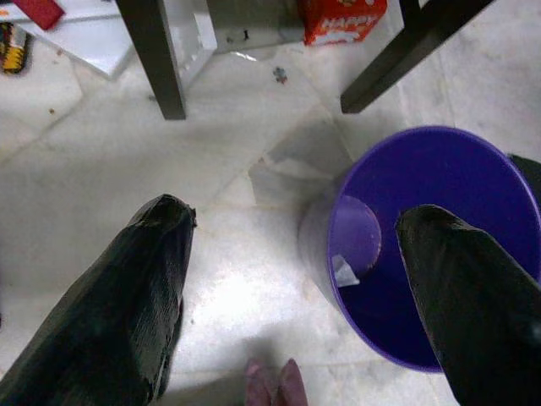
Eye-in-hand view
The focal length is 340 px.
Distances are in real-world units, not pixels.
The distance separating point x=430, y=307 and point x=16, y=75 is roughly 715 mm.
The distance separating point x=280, y=47 and point x=334, y=385 is roughly 649 mm.
The distance separating point x=96, y=201 and point x=490, y=162 is roughly 595 mm.
In this photo, of point x=430, y=307 and point x=334, y=385, the one closer to the camera is point x=430, y=307.
The estimated depth of point x=180, y=158 from the camera is 631 mm.
Point x=16, y=75 is at a depth of 578 mm.
The estimated depth of point x=490, y=162 from the camera is 420 mm.
The distance from the camera to point x=96, y=201 comes out to 593 mm.
